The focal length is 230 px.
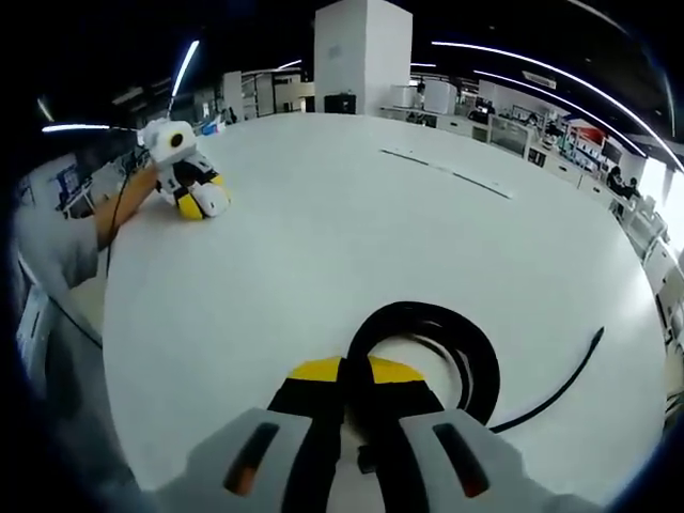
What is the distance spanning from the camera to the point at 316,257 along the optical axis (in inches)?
7.74

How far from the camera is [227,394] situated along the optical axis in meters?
0.102

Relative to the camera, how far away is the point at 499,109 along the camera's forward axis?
4.025 meters

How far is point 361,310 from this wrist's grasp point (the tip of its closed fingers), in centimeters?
3.5

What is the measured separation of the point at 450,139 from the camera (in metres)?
0.689

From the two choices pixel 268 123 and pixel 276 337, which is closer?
pixel 276 337

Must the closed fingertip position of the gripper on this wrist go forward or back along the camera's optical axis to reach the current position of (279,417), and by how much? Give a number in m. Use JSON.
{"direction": "back", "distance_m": 0.069}

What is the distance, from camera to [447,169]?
0.396m

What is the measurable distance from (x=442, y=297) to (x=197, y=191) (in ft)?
1.055

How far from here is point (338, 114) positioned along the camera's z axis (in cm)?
118.8

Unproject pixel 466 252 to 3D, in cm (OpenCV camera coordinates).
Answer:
(11.1, -0.8, 20.5)

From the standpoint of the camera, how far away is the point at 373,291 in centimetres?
16.8

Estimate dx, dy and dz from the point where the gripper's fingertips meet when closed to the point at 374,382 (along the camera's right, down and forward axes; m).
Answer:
(-0.003, -0.005, -0.042)

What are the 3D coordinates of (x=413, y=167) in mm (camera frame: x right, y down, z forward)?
(111, -179, 396)

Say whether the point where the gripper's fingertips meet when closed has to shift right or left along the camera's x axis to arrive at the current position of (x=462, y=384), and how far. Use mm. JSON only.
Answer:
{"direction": "right", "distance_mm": 52}

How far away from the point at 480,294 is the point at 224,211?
1.021ft

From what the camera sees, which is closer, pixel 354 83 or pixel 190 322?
pixel 190 322

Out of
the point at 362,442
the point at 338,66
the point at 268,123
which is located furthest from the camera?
the point at 338,66

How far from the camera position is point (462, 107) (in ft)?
8.085

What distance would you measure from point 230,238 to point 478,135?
2.477m

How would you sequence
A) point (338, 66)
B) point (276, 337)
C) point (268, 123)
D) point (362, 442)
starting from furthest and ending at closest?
point (338, 66), point (268, 123), point (276, 337), point (362, 442)

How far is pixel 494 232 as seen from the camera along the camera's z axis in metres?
0.237

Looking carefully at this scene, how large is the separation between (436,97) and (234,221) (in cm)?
259.0

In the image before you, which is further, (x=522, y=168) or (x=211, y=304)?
(x=522, y=168)

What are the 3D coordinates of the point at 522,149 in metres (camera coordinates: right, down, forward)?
(1.515, -1.017, 1.441)

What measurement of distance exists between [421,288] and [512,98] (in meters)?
6.729

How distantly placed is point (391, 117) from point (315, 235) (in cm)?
300.8
